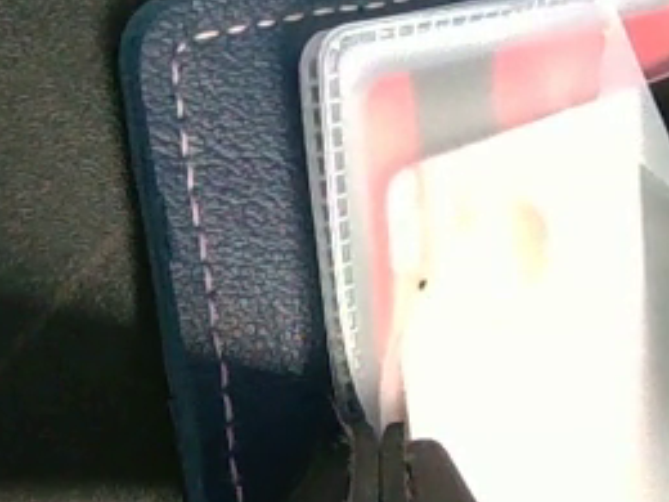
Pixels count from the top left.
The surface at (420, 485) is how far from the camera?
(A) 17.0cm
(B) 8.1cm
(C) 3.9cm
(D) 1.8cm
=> B
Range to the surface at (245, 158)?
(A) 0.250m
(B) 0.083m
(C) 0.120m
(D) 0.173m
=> B
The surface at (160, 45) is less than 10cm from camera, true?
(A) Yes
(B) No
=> A
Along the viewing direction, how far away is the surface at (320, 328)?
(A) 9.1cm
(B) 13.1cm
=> A
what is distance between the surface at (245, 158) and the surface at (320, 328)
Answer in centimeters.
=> 1.7cm.
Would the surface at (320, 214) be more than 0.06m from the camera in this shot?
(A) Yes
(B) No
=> A
